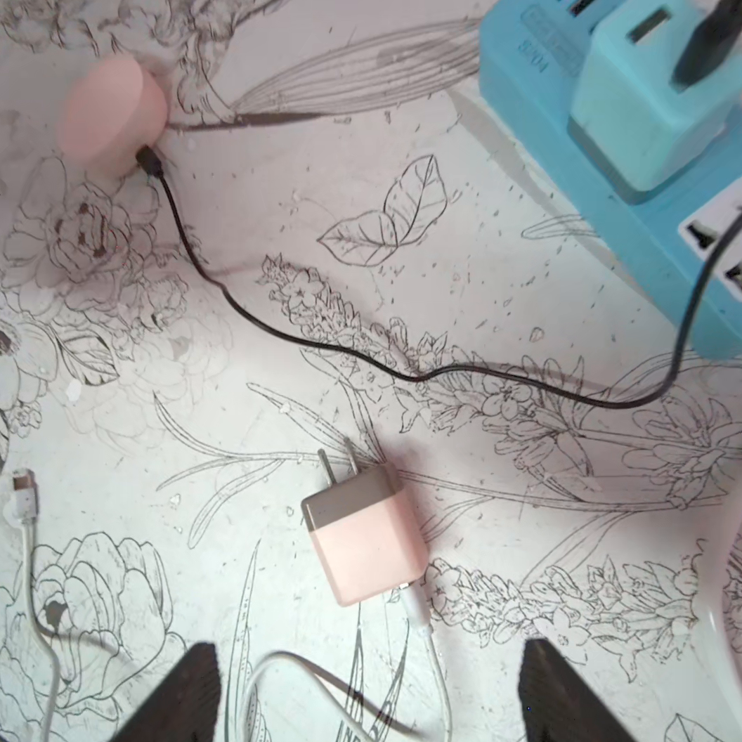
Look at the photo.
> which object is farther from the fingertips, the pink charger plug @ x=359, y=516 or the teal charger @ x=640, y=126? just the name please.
The teal charger.
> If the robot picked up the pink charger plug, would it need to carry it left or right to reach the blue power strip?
Right.
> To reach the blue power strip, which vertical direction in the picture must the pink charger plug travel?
Up.
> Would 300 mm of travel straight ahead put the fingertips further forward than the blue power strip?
Yes.
